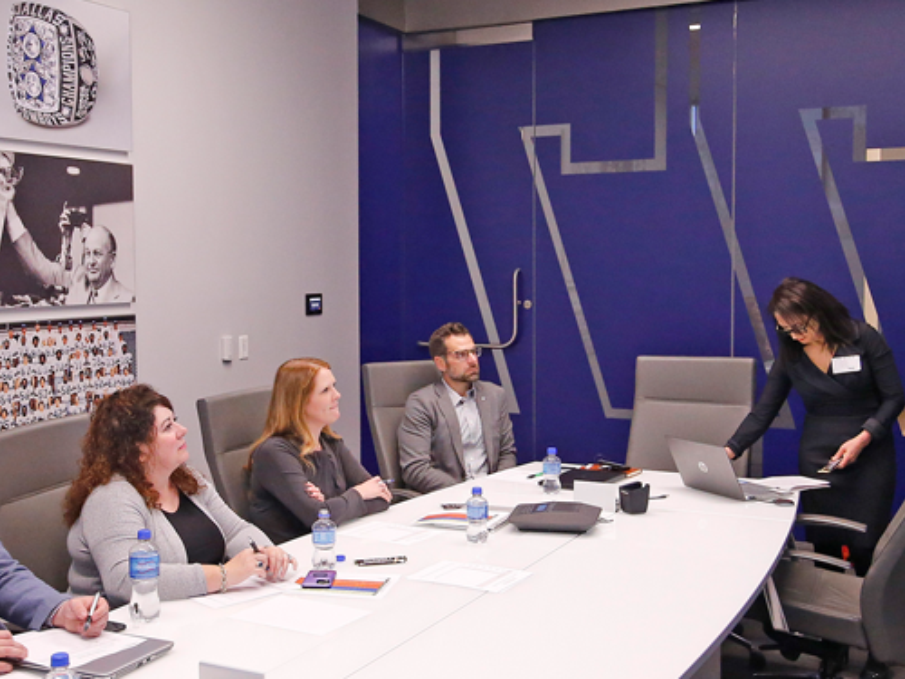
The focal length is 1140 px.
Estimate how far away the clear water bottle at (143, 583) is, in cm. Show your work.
Edges: (142, 528), (145, 624)
Physical size ≈ 19.9 cm
Size in pixels = √((145 - 142)² + (624 - 528)²) = 96 px
Distance = focal length × physical size / size in pixels = 1140 × 19.9 / 96 = 236.3 cm
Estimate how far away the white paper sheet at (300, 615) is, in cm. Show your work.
Edges: (232, 616), (368, 611)
Physical size ≈ 28.6 cm
Size in pixels = √((368 - 232)² + (616 - 611)²) = 136 px
Distance = focal length × physical size / size in pixels = 1140 × 28.6 / 136 = 239.7 cm
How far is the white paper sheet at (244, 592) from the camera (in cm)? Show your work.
Edges: (201, 604), (289, 582)
Physical size ≈ 20.7 cm
Size in pixels = √((289 - 201)² + (604 - 582)²) = 91 px
Distance = focal length × physical size / size in pixels = 1140 × 20.7 / 91 = 259.3 cm
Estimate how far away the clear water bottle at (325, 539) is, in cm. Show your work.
Edges: (322, 509), (325, 570)
Physical size ≈ 15.3 cm
Size in pixels = √((325 - 322)² + (570 - 509)²) = 61 px
Distance = focal length × physical size / size in pixels = 1140 × 15.3 / 61 = 285.9 cm
